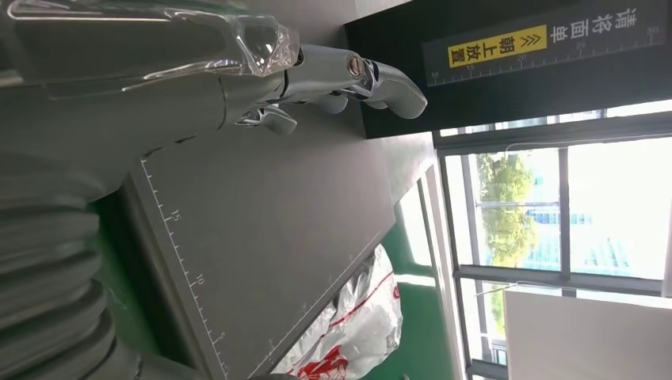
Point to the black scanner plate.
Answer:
[261, 237]

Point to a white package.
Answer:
(348, 332)

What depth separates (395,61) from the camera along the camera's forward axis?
33.2 cm

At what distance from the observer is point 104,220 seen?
179mm
